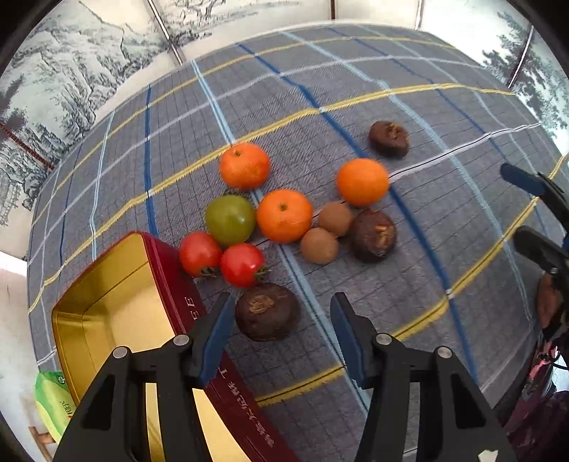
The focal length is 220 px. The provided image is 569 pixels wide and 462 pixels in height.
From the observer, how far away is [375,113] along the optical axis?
0.199m

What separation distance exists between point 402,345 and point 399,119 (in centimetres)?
23.2

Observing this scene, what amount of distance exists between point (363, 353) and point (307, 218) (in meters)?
0.097

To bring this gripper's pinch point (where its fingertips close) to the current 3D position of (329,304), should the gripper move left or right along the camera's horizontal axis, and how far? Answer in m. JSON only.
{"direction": "right", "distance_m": 0.033}

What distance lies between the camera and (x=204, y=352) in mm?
69

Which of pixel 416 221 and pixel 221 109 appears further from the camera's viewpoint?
pixel 221 109

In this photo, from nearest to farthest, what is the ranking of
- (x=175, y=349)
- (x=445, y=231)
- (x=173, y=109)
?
(x=175, y=349) → (x=445, y=231) → (x=173, y=109)

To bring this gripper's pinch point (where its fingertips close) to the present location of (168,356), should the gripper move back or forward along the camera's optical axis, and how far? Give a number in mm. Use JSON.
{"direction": "back", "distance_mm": 69}

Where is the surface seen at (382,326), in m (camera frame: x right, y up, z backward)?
(0.070, -0.060, -0.136)

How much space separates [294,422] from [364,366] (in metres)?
0.106

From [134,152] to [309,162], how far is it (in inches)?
9.48

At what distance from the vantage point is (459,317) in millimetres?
126

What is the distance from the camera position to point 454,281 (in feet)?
0.446

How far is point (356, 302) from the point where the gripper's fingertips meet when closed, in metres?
0.054

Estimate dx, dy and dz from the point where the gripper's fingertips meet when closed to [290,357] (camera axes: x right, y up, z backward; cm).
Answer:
(0.5, -4.6, -0.8)

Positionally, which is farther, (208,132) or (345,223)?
(208,132)

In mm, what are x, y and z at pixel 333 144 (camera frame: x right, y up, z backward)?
(48, 92, -189)

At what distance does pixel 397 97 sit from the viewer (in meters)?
0.207

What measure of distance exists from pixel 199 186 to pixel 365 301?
0.175 meters

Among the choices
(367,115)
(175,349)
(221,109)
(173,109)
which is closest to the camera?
(175,349)

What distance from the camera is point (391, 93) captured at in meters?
0.211

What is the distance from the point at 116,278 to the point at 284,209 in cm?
16.8

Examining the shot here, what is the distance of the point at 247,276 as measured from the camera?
13.8cm

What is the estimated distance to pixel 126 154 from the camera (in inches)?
9.32

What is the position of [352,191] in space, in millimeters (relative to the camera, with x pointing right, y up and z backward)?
(49, 35, -146)

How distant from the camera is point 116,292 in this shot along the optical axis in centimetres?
16.9
